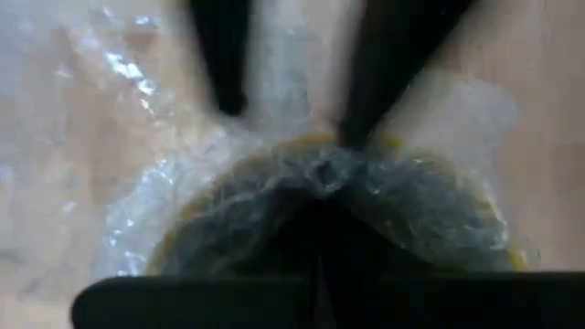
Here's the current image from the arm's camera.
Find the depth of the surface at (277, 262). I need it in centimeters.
The surface at (277, 262) sits about 6.1 cm away.
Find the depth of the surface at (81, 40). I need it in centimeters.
The surface at (81, 40) sits about 15.5 cm away.
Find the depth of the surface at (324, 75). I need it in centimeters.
The surface at (324, 75) sits about 16.5 cm away.
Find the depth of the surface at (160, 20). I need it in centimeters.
The surface at (160, 20) sits about 15.8 cm away.
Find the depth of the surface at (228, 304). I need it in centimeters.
The surface at (228, 304) sits about 3.4 cm away.
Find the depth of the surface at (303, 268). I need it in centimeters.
The surface at (303, 268) sits about 5.9 cm away.
